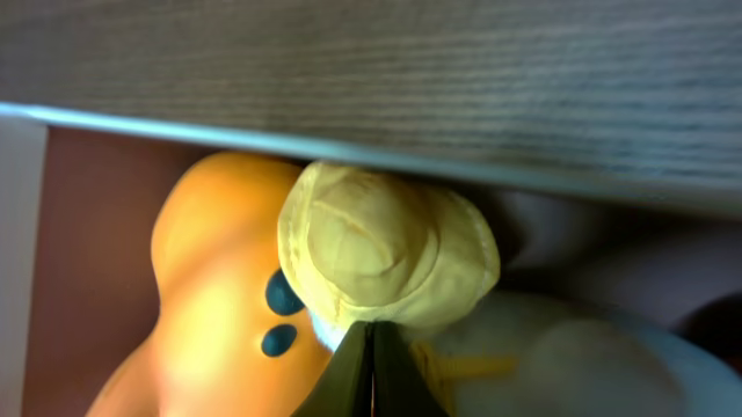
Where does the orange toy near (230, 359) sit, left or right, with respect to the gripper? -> left
